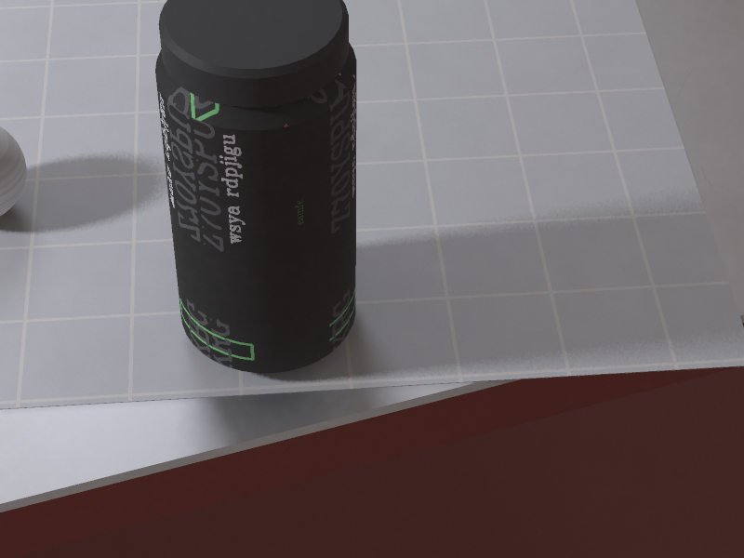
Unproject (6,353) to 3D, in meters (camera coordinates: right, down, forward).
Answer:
(-0.132, 0.027, 0.600)

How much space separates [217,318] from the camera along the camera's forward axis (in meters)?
0.573

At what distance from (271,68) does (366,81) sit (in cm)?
21.9

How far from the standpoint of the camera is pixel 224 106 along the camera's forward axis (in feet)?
1.667

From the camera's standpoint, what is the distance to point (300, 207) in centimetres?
53.5

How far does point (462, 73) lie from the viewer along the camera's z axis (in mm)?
717

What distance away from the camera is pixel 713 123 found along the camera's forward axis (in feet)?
2.282

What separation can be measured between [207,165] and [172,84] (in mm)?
27

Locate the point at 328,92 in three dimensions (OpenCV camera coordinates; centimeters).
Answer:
(-1.3, -5.8, 51.6)

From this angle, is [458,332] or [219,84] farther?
[458,332]

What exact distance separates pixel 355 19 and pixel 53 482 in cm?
28.0

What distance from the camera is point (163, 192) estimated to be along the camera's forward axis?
0.662 metres

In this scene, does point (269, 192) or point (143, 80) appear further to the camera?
point (143, 80)

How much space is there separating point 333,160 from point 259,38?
0.159ft

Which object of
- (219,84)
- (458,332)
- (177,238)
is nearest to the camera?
(219,84)

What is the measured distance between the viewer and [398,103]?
0.702 m

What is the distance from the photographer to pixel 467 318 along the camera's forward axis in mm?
614
